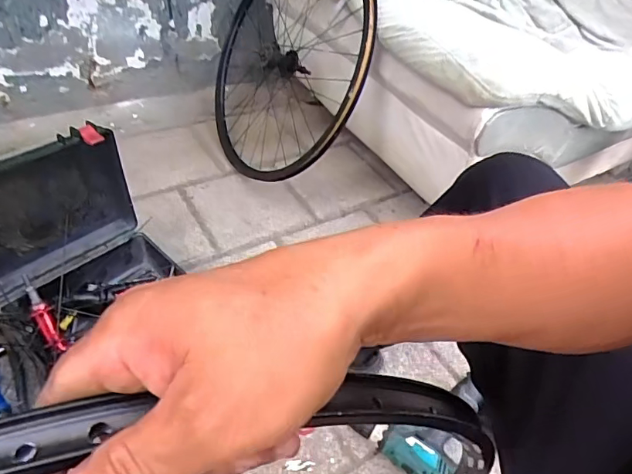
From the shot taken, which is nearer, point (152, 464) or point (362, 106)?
point (152, 464)

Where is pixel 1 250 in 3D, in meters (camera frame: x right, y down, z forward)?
(-0.503, 0.022, 0.794)

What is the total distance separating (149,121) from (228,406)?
1.268m

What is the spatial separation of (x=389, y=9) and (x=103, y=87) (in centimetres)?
74.0

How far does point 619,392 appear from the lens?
1.446 ft

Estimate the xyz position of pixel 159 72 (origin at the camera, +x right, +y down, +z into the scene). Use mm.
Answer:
(-404, -426, 1284)

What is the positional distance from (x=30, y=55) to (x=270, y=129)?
22.38 inches

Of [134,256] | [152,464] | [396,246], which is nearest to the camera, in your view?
[152,464]

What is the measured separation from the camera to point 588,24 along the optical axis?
1.273 m

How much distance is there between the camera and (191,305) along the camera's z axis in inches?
7.06

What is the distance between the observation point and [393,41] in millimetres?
951

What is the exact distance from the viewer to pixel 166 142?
49.42 inches

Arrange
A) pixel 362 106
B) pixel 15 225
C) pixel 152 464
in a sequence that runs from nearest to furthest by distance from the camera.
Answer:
pixel 152 464
pixel 15 225
pixel 362 106

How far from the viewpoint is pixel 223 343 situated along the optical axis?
16.9 cm

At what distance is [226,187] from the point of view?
3.872ft

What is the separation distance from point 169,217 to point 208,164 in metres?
0.208

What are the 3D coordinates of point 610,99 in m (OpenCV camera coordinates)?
(0.579, -0.269, 0.977)

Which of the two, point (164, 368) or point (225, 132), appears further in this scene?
point (225, 132)

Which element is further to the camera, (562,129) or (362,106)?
(362,106)

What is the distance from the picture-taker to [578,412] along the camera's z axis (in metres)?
0.436

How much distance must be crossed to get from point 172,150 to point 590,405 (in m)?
1.063

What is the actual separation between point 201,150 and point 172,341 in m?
1.159

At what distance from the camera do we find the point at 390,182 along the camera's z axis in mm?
1262
